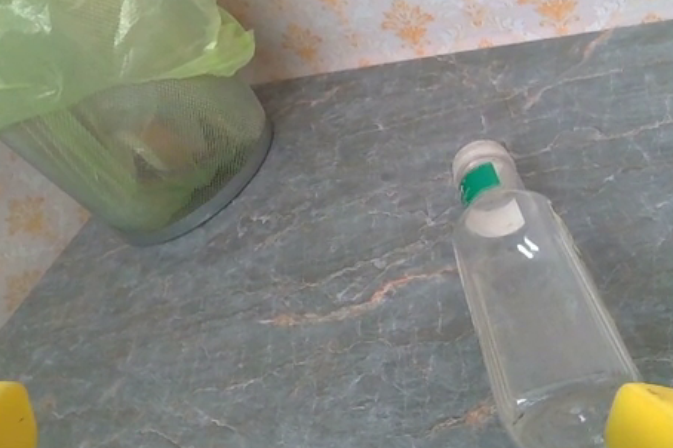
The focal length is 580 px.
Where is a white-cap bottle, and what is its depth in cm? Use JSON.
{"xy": [558, 361], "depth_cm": 24.4}
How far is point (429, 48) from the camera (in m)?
0.588
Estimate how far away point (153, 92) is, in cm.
49.1
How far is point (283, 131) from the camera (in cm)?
62.3
